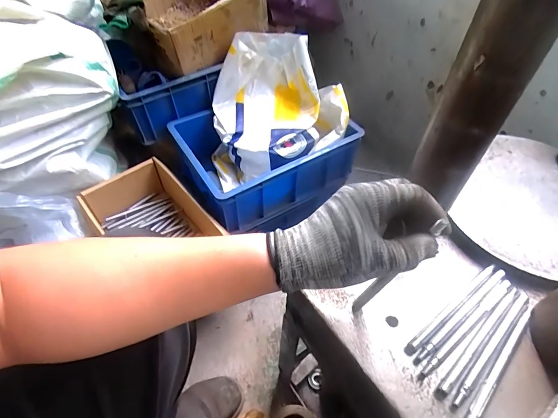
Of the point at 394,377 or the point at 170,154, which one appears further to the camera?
the point at 170,154

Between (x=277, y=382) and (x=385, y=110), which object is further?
(x=385, y=110)

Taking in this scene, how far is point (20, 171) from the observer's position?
2.328 ft

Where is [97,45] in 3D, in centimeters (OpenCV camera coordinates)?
(-38.3, -34.7, 75.7)

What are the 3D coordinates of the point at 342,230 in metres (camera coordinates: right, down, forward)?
(0.052, 0.018, 0.292)

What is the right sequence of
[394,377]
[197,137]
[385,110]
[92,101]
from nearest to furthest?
[394,377], [92,101], [197,137], [385,110]

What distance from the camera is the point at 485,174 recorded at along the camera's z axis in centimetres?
52.6

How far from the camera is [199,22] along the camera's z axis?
0.74 metres

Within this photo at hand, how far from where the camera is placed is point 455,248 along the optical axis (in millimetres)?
469

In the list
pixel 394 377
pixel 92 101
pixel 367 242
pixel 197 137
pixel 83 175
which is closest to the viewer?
pixel 367 242

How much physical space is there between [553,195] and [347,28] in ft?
2.83

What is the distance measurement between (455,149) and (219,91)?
2.091ft

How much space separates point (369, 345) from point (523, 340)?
0.558ft

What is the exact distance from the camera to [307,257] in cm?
30.0

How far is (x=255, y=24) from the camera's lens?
88.6 cm

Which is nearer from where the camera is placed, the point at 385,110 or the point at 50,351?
the point at 50,351

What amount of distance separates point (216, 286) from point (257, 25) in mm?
781

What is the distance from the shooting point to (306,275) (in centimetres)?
29.9

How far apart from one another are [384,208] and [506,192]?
318 mm

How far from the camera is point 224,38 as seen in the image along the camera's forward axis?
2.704 feet

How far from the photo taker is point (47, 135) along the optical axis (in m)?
0.72

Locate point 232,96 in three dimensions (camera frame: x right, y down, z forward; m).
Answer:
(-0.116, -0.279, 0.891)

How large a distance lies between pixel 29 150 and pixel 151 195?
27.9cm
